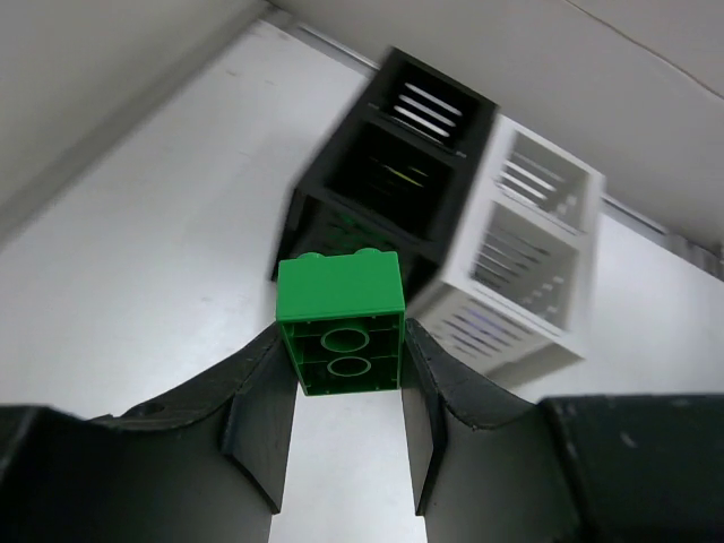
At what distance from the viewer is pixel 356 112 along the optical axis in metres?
0.32

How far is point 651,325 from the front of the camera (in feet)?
1.66

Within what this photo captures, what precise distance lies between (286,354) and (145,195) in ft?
1.07

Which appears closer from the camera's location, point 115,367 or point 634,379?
point 115,367

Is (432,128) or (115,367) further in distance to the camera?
(432,128)

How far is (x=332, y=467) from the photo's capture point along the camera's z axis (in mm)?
328

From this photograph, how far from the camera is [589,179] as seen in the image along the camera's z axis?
1.230 feet

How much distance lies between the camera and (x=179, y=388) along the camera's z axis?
0.09 metres

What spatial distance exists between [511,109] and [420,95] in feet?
0.89

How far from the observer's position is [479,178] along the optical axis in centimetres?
33.1

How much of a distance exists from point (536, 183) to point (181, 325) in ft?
1.08

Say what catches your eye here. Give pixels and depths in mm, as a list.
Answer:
- black slotted plastic bins (322, 232): 318 mm

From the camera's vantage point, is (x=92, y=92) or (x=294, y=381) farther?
(x=92, y=92)

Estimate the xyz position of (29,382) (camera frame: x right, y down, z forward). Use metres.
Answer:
(-0.225, 0.071, 0.294)

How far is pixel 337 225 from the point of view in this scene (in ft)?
0.99

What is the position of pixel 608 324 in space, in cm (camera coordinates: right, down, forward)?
(26.8, 5.1, 48.5)

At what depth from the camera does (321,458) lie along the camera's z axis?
32.9cm

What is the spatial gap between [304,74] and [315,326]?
48.0 cm
